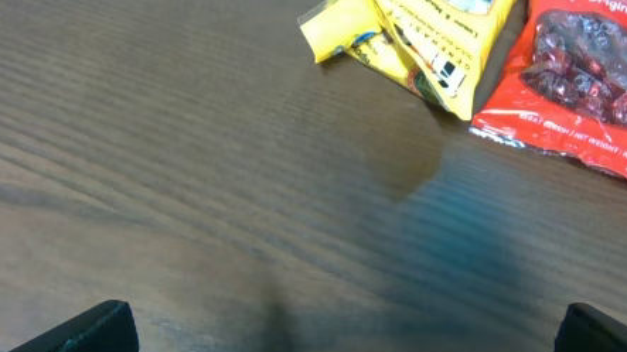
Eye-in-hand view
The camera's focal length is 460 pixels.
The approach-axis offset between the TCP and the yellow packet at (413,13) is 16.2 cm.
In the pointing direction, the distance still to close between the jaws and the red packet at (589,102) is 14.7 cm.
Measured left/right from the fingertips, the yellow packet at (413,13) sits 3.5 cm to the right.
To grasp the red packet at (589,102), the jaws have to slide right.
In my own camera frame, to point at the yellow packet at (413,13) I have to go up.
